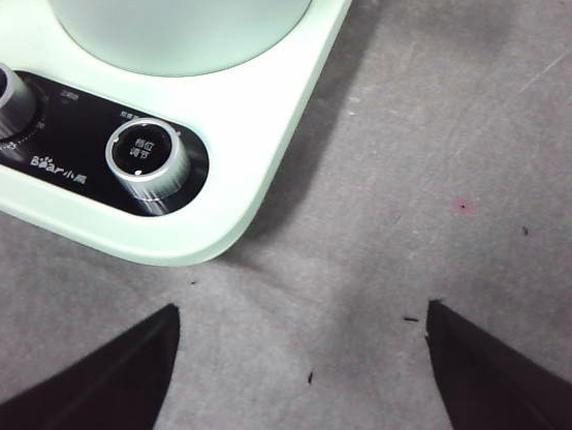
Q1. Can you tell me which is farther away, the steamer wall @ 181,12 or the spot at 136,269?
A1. The spot at 136,269

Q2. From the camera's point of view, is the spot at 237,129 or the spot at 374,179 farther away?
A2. The spot at 374,179

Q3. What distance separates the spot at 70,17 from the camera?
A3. 0.231 m

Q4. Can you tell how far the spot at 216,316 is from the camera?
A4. 0.256 m

